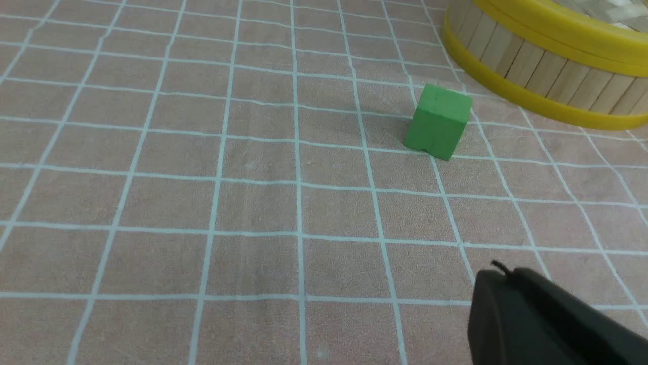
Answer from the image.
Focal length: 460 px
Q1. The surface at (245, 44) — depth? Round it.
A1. 38 centimeters

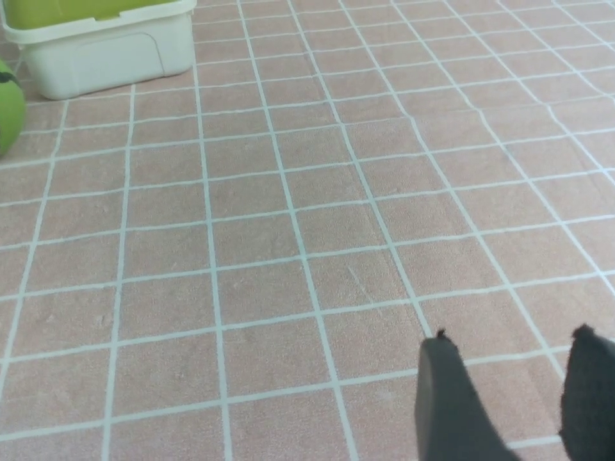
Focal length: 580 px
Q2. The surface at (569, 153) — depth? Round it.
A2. 34 centimeters

